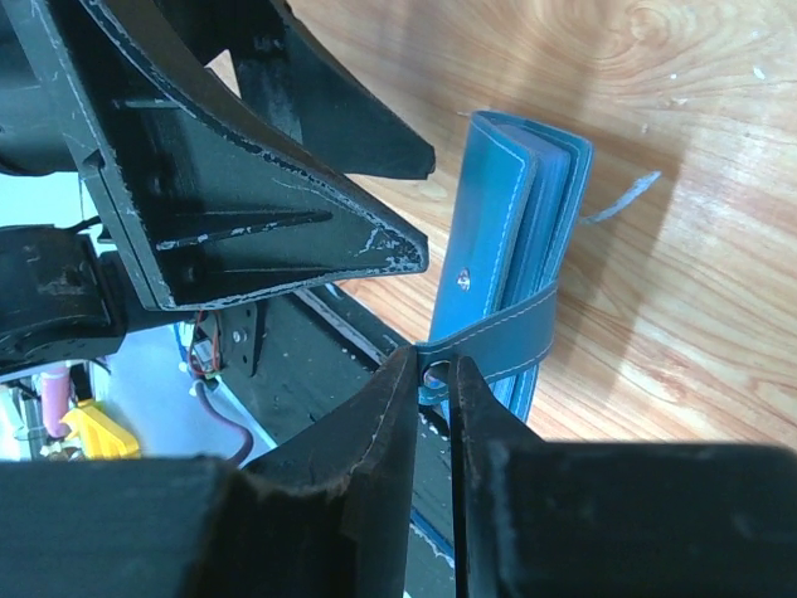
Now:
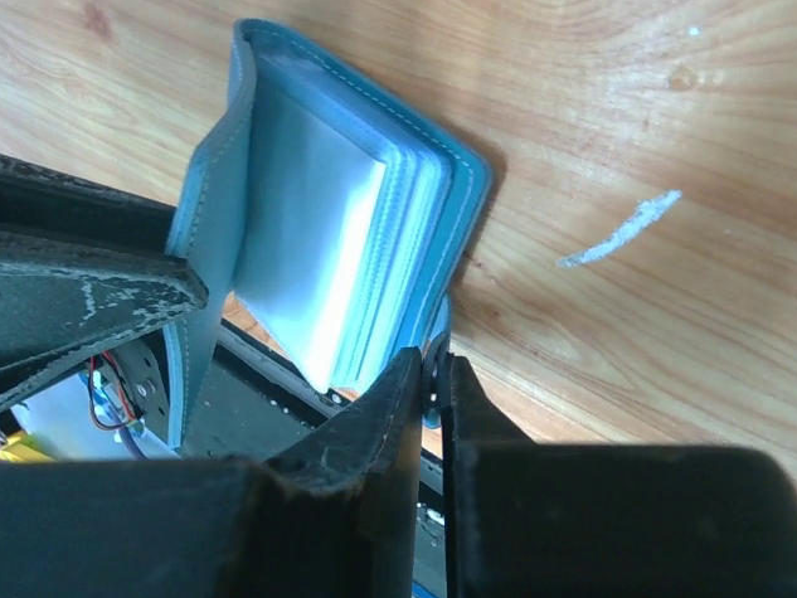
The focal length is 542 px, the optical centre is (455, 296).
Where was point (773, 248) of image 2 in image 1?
[712, 208]
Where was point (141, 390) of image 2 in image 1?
[236, 337]
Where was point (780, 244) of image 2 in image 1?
[715, 206]
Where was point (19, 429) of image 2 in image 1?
[90, 397]
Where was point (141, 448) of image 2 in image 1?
[212, 403]
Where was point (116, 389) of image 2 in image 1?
[212, 340]
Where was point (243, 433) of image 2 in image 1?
[309, 380]
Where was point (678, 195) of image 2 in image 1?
[658, 174]
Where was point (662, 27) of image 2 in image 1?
[656, 72]
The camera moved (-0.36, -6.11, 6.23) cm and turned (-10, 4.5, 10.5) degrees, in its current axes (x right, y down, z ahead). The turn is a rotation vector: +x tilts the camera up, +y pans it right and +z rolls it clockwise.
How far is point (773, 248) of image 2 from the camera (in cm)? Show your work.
In image 1: (712, 208)
Lens distortion: small
With the camera's turn undone = (712, 208) rotated by (10, -4.5, -10.5) degrees = (644, 69)
Disparity in y = 69 - 248 = -179 px
Pixels from centre = 69 - 296 = -227 px
Depth = (focal length * move down - pixels from centre * move ahead) / disparity = (542 * (-6.11) - (-227) * 6.23) / (-179) = (-3311.62 - (-1414.21)) / (-179) = -1897.41 / (-179) = 10.6 cm
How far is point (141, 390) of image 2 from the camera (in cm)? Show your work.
In image 1: (236, 337)
Lens distortion: small
With the camera's turn undone = (236, 337) rotated by (10, -4.5, -10.5) degrees = (189, 287)
Disparity in y = 287 - 390 = -103 px
Pixels from centre = 287 - 296 = -9 px
Depth = (focal length * move down - pixels from centre * move ahead) / disparity = (542 * (-6.11) - (-9) * 6.23) / (-103) = (-3311.62 - (-56.07)) / (-103) = -3255.55 / (-103) = 31.6 cm
